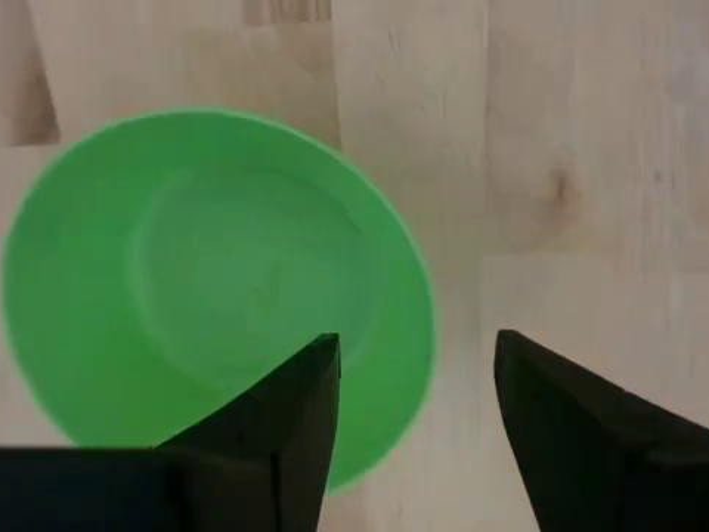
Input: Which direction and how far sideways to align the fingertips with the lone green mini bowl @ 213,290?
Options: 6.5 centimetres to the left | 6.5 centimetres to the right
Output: 6.5 centimetres to the left
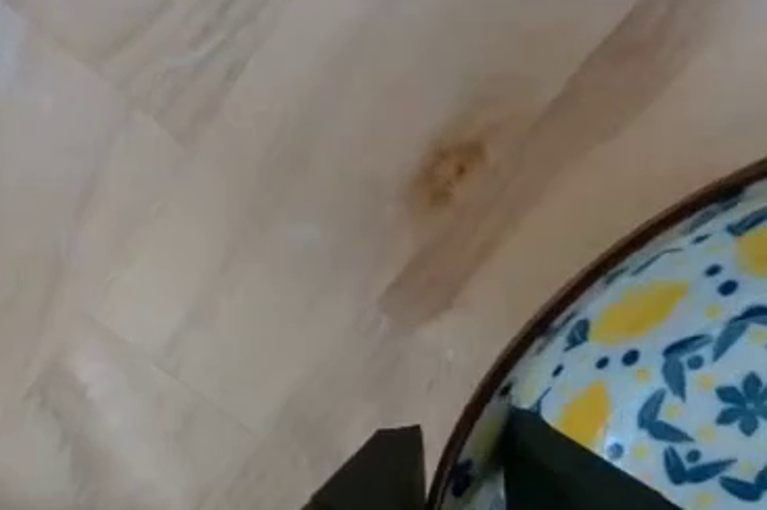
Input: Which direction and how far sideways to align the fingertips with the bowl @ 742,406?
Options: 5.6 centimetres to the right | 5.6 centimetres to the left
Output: 5.6 centimetres to the right
